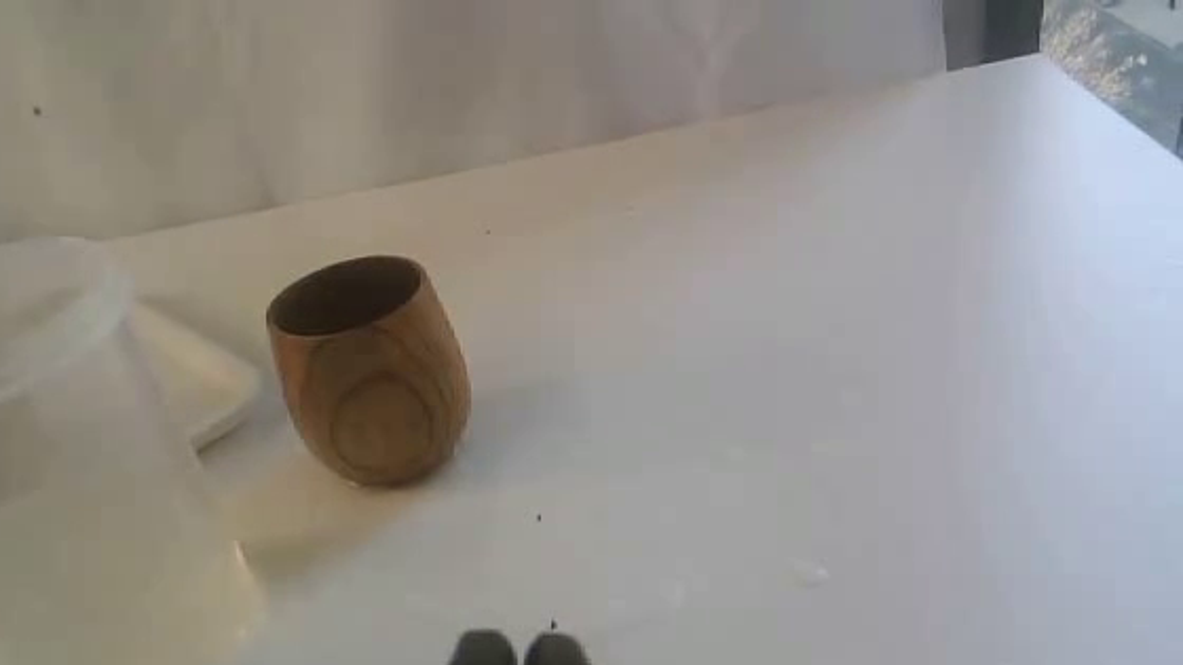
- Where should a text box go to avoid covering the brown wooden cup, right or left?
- Right.
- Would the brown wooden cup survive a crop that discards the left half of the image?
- No.
